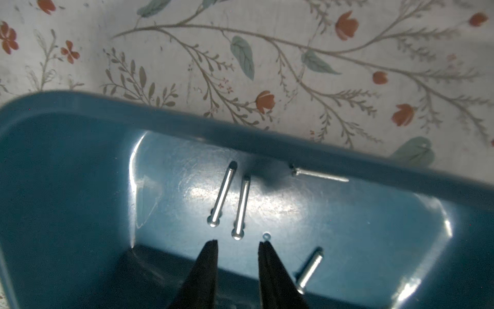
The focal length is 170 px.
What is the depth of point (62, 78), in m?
0.118
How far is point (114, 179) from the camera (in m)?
0.115
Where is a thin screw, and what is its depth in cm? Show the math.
Pixel: (213, 219)
Edge pixels: (211, 226), (232, 161)
Size in the image = sqrt((232 - 211)^2 + (226 - 161)^2) = 68 px
True size: about 5.1 cm
Depth = focal length * true size / size in the image = 170 * 5.1 / 68 = 12.7 cm
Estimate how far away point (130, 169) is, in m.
0.126
